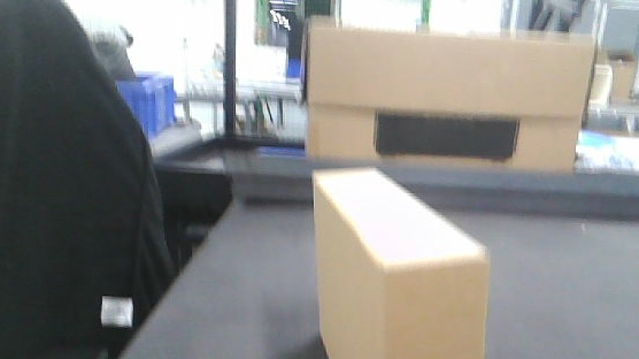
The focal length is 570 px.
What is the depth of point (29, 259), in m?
0.73
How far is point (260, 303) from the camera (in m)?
0.57
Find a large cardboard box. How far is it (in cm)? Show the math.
Pixel: (425, 97)
Edges: (307, 88), (586, 104)
Size in pixels = √((586 - 307)² + (104 - 88)²) = 279 px
Actual size ≈ 46.2 cm
Depth = focal length · actual size / size in pixels = 570 · 46.2 / 279 = 94.4 cm
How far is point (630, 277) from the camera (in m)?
0.70
